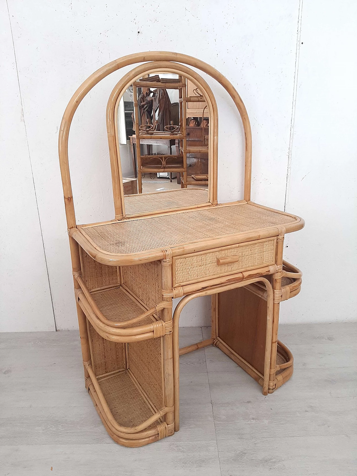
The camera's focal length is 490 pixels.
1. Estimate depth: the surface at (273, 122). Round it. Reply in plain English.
In camera coordinates, the surface at (273, 122) has a depth of 2.3 m.
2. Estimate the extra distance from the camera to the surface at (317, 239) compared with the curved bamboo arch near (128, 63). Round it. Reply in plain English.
The depth offset of the surface at (317, 239) relative to the curved bamboo arch near (128, 63) is 0.7 m.
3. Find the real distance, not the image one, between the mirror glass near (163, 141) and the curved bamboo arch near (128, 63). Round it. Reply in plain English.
A string stretched from the mirror glass near (163, 141) to the curved bamboo arch near (128, 63) would measure 0.4 m.
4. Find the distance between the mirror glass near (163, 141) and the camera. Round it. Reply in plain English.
The depth of the mirror glass near (163, 141) is 2.1 m.
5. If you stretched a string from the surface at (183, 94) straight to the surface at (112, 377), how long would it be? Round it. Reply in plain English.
The 3D distance between the surface at (183, 94) and the surface at (112, 377) comes to 1.2 m.
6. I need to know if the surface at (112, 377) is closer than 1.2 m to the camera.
no
